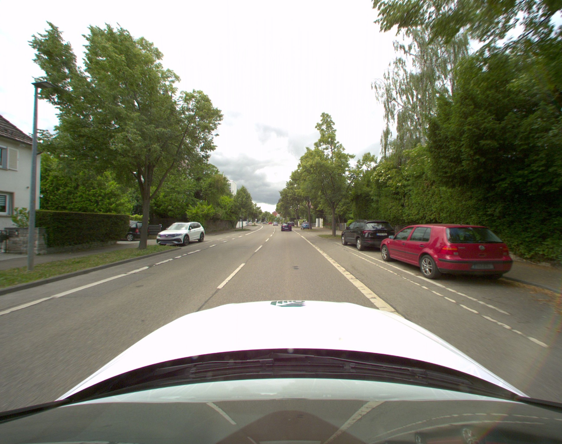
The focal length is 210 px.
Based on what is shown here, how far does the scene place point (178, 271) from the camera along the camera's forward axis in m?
6.73

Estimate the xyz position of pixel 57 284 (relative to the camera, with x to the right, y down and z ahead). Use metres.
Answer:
(-5.92, 1.65, 5.47)

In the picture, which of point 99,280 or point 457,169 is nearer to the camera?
point 99,280

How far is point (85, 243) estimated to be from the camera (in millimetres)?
11310

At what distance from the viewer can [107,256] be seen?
354 inches

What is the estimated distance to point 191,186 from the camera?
1102 inches

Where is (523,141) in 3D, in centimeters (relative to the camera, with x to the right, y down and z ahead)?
(607, -200, 535)

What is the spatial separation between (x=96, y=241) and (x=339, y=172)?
51.6ft

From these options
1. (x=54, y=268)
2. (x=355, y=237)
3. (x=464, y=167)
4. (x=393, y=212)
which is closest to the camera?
(x=464, y=167)

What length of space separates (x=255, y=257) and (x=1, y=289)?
6.73m

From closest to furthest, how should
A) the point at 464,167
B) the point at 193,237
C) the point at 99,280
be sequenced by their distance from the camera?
the point at 99,280 < the point at 464,167 < the point at 193,237

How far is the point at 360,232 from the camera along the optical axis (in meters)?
10.9

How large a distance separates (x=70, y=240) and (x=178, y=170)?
625 cm

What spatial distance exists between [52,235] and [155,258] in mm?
5671

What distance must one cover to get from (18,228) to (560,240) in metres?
19.9

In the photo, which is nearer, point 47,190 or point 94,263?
point 94,263

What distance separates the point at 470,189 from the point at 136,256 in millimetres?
13258

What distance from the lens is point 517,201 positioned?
22.1ft

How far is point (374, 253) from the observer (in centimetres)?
975

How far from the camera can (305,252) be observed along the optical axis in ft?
35.0

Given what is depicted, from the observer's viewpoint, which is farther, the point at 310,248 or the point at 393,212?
the point at 393,212

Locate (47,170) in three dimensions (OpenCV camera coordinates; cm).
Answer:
(-2090, -433, 1851)

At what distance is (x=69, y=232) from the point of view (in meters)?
10.3
